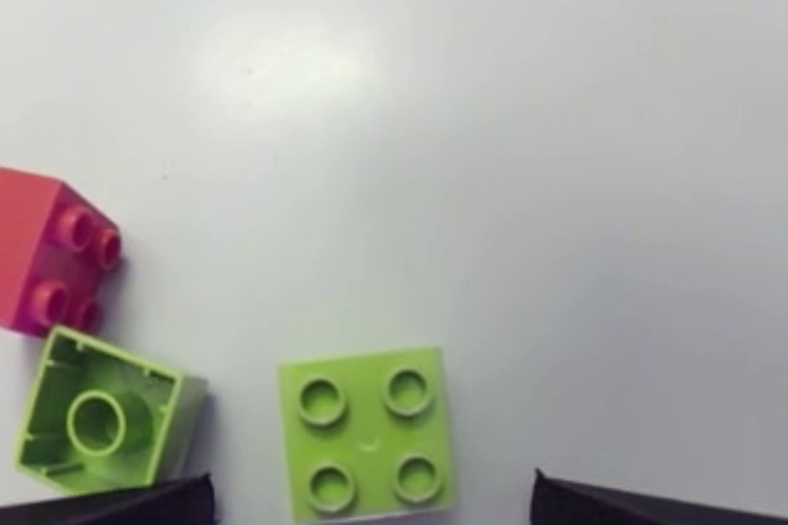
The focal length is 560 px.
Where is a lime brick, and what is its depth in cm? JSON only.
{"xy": [368, 437], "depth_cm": 10.4}
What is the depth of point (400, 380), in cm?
10.5
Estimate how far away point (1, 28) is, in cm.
13.1
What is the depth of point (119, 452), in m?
0.101
